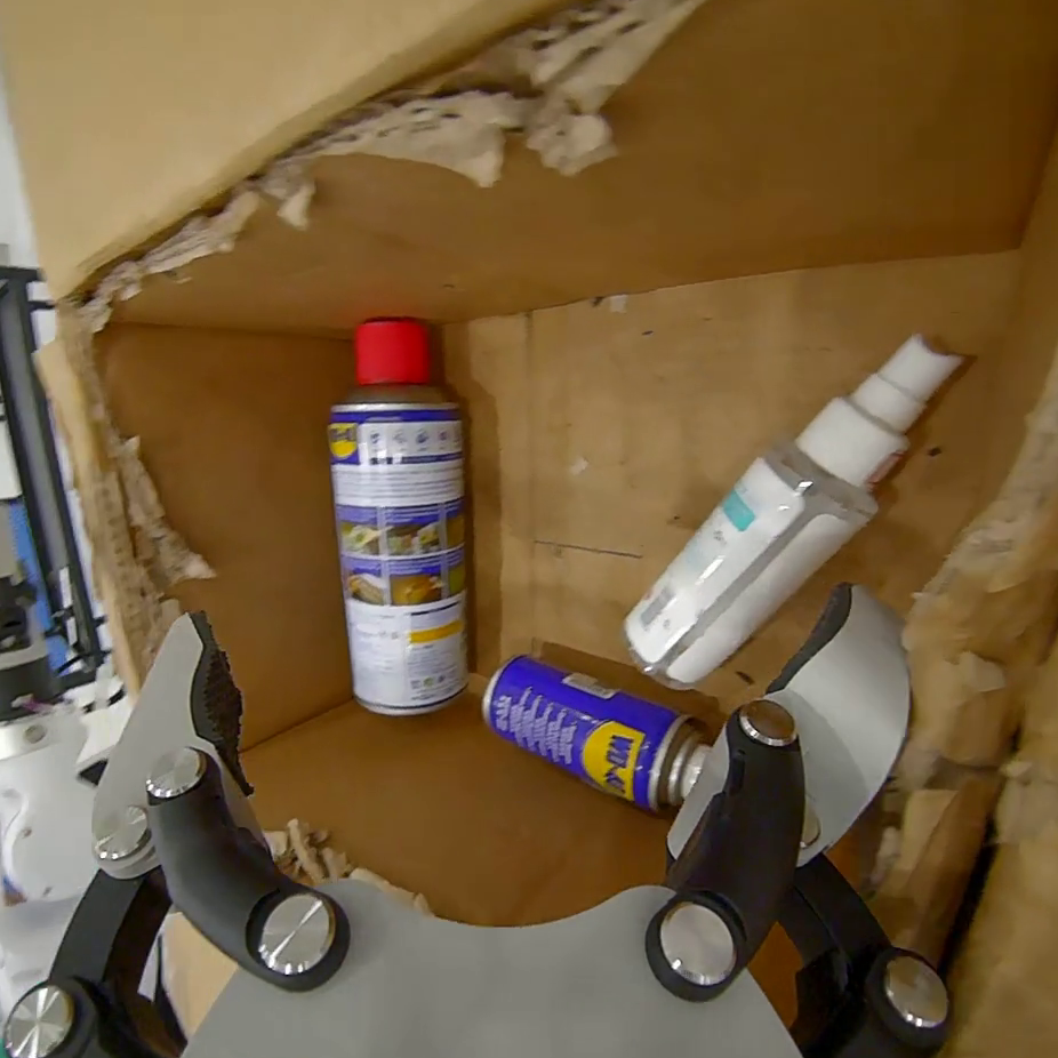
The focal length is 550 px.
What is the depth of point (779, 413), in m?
0.197
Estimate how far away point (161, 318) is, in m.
0.228
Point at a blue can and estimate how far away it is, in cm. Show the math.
Pixel: (626, 746)
Opposite edges: (574, 772), (610, 688)
Apparent span = sqrt((610 - 574)^2 + (772 - 688)^2) = 91 px
True span: about 4.0 cm
Distance from the camera = focal length * true span / apparent span = 550 * 4.0 / 91 = 24.2 cm
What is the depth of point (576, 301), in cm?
23.5
